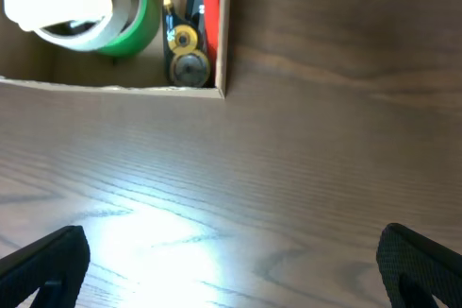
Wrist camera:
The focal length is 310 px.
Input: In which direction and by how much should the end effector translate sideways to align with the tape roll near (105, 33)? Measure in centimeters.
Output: 10.8 centimeters left
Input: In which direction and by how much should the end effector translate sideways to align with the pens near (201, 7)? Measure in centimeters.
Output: 3.2 centimeters left
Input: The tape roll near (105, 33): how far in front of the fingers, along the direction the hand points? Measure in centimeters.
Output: 20.0 centimeters
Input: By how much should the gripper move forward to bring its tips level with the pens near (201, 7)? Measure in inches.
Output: 10.3 inches
